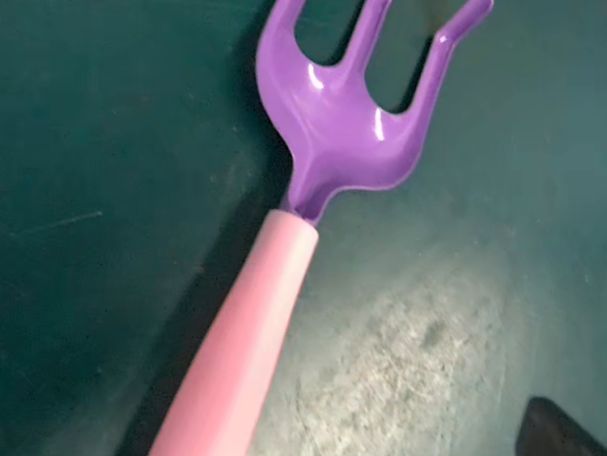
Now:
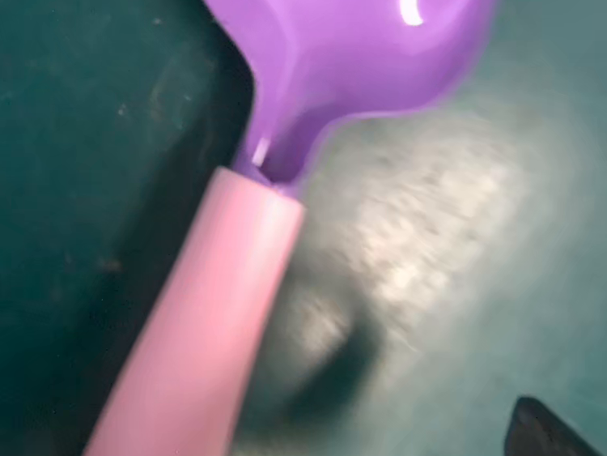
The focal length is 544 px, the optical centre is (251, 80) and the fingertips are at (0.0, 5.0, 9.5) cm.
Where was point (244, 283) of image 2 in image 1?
[286, 276]
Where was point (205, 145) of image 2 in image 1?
[258, 202]
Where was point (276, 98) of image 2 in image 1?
[304, 172]
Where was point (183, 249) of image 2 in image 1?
[250, 252]
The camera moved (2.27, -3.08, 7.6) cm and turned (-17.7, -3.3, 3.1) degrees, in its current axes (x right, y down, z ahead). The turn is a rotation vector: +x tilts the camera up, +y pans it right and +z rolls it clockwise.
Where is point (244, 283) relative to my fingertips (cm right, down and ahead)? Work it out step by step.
Same point in image 1: (286, 276)
Lens distortion: small
Without the rotation = (286, 276) rotated by (17.7, 3.3, -3.1) degrees = (320, 98)
Disparity in y = 98 − 283 = -185 px
Pixels from centre = 98 − 80 = 18 px
Depth = (focal length × move down − pixels from centre × move ahead) ÷ disparity = (544 × (-3.08) − 18 × 7.6) ÷ (-185) = (-1675.52 − 136.8) ÷ (-185) = -1812.32 ÷ (-185) = 9.8 cm
Right of the camera ≈ -0.1 cm
Down from the camera ≈ 3.4 cm
Offset = (right, down, depth) − fingertips = (-0.1, 3.4, 9.8) − (0.0, 5.0, 9.5) = (-0.1, -1.6, 0.3) cm
If I closed now, would that point be between the fingertips? maybe
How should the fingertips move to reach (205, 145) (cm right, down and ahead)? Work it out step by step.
Same point in image 1: (258, 202)
Lens distortion: small, but non-square pixels can throw off triangulation
Depth ≈ 10.7 cm
Right of the camera = (x − centre x) × depth ÷ focal length = (205 − 251) × 10.7 ÷ 544 = -0.9 cm
Down from the camera = (y − centre y) × depth ÷ focal length = (145 − 80) × 10.7 ÷ 544 = 1.3 cm
Offset = (right, down, depth) − fingertips = (-0.9, 1.3, 10.7) − (0.0, 5.0, 9.5) = (-0.9, -3.7, 1.2) cm
If I closed now, would that point be between the fingertips? no
